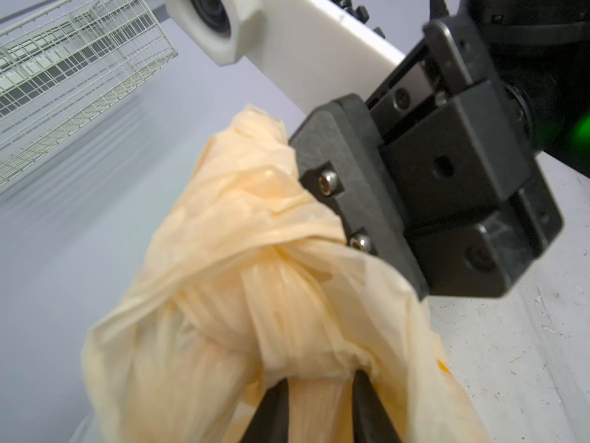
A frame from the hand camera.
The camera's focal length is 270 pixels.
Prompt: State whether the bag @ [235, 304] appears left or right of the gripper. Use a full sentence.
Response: For alignment with the bag, the direction of travel is left.

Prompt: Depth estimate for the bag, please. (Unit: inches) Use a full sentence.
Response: Seen from the camera, the bag lies at a depth of 3.0 inches.

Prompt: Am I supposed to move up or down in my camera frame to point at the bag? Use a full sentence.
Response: Judging by the wrist camera, the tool tip reaches alignment with the bag by moving up.

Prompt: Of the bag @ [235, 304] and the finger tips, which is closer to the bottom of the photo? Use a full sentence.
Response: The finger tips are nearer the bottom of the photo than the bag @ [235, 304].

